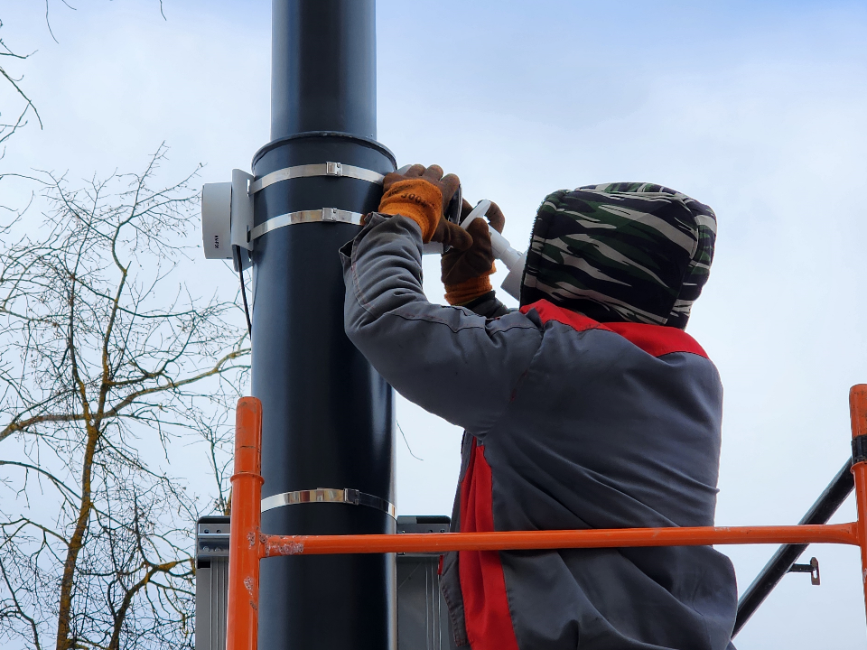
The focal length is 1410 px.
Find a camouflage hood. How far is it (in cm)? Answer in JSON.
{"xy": [620, 252], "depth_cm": 204.0}
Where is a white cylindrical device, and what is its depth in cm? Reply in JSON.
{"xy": [501, 252], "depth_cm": 237.0}
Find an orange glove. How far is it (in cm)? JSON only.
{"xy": [471, 260], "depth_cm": 239.8}
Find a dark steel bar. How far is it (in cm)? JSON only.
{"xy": [793, 550], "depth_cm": 270.3}
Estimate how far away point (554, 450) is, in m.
1.95
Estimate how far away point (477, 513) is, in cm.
197.8
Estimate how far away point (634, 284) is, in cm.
205.1
